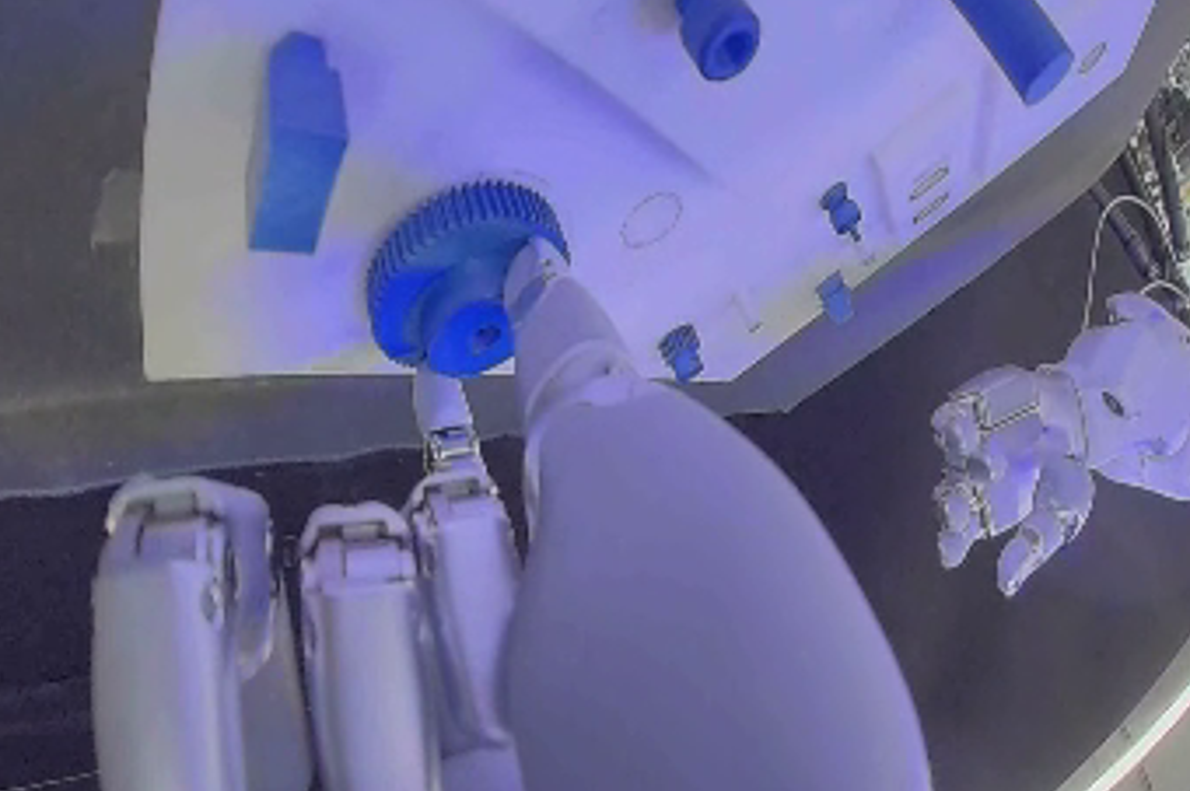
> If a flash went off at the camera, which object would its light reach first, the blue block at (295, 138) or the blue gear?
The blue block.
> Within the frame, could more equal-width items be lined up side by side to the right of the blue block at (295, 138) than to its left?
Yes.
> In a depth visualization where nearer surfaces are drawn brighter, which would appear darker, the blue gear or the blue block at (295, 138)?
The blue gear.
